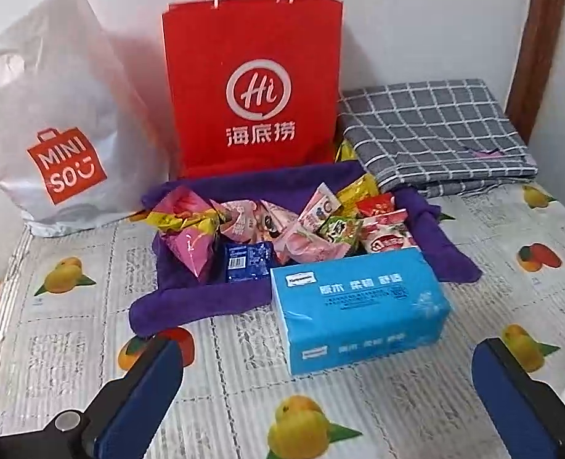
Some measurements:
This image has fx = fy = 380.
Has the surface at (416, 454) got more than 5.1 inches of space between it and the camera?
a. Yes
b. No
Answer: a.
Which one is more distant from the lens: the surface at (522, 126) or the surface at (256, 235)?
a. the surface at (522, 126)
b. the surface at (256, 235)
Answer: a.
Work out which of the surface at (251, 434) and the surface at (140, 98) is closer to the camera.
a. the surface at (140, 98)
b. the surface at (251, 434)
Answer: b.
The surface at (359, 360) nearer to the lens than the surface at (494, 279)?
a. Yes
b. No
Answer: a.
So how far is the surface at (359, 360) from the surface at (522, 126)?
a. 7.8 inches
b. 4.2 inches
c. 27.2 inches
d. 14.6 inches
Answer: c.
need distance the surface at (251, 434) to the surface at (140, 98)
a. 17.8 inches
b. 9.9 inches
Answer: a.
